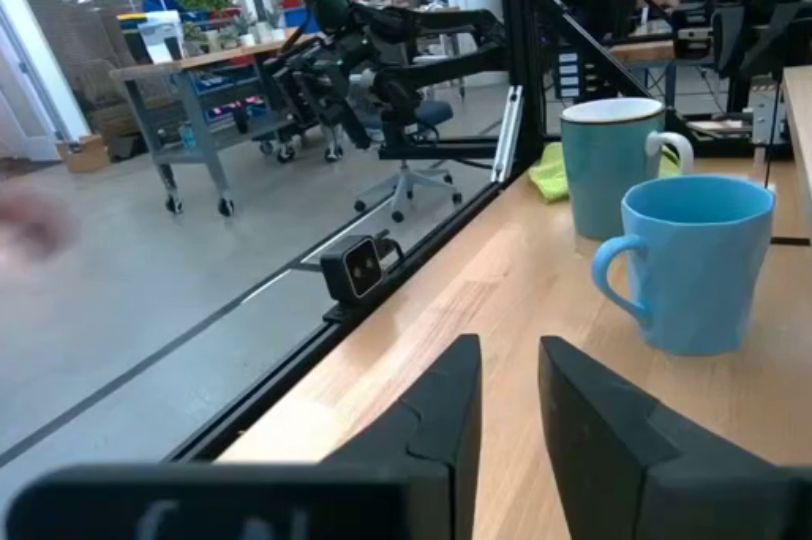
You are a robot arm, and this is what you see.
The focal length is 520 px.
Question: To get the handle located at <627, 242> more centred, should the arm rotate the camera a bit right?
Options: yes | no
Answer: yes

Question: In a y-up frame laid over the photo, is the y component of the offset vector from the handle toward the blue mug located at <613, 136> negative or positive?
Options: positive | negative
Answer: positive

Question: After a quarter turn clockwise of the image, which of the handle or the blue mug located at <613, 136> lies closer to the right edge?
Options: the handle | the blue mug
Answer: the blue mug

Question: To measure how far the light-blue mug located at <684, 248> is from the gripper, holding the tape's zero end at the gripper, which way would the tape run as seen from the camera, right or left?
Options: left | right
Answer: right

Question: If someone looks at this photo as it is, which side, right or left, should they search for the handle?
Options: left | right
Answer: right

